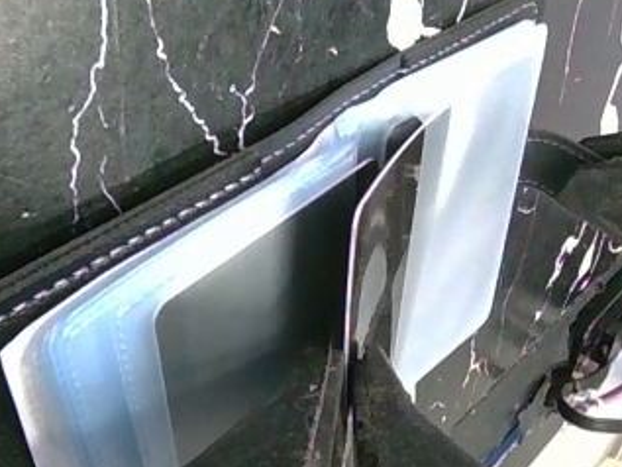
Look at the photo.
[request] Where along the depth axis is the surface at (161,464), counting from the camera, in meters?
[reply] 0.129 m
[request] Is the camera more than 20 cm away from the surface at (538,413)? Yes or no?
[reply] yes
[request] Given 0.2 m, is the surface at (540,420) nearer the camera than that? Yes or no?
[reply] no
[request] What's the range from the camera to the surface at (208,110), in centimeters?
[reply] 11.8 cm
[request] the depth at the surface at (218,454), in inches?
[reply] 3.5 in
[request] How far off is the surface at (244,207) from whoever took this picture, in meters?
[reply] 0.124 m
